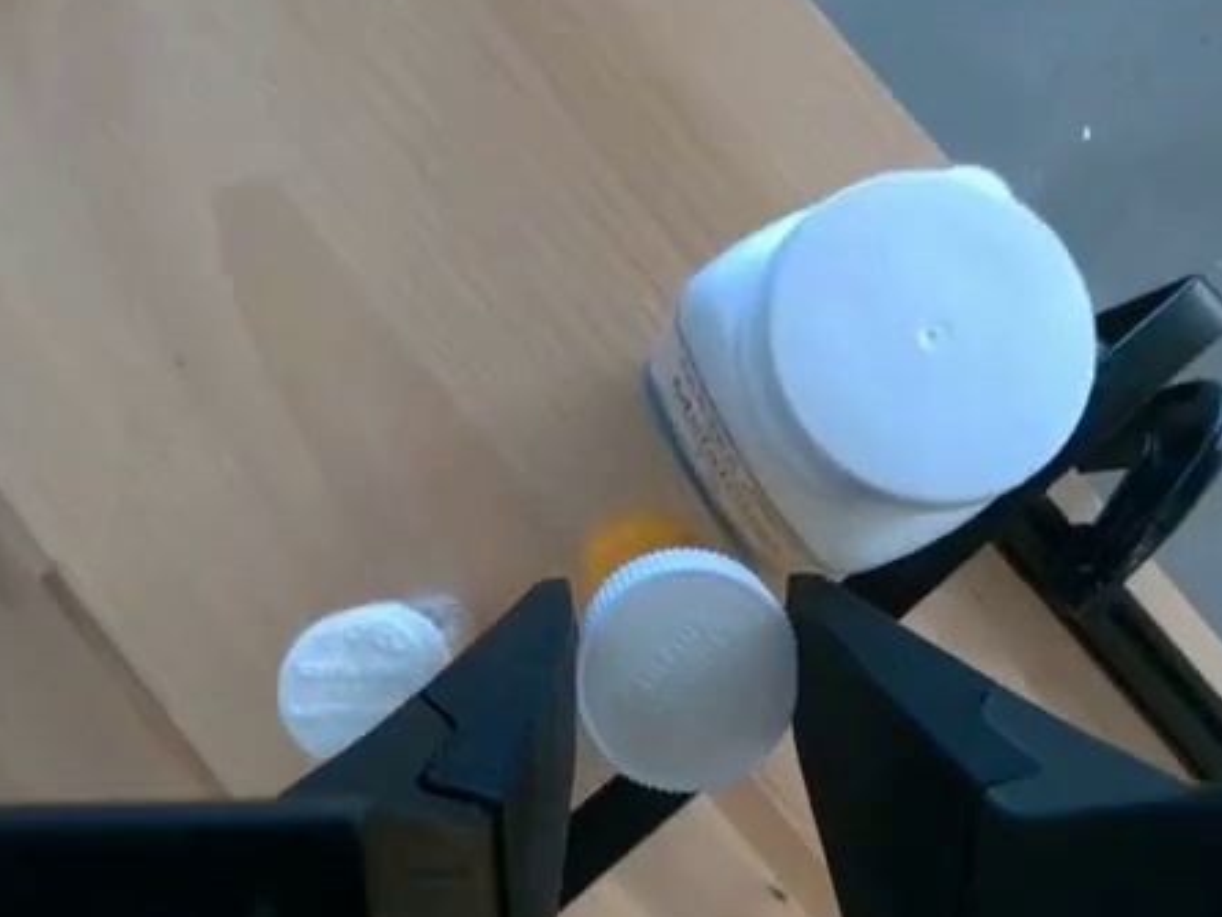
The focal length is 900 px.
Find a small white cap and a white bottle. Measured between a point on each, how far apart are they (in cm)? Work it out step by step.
Small white cap: pixel (369, 654), depth ≈ 10.4 cm
White bottle: pixel (874, 363), depth ≈ 9.9 cm
Offset in the image plane ≈ 6.6 cm
Depth offset = 10.4 - 9.9 = 0.5 cm
Distance = √(offset in the image plane² + depth offset²) = √(6.6² + 0.5²) = 6.6 cm
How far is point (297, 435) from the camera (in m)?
0.179
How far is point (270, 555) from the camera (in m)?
0.176
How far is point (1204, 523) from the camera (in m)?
1.221
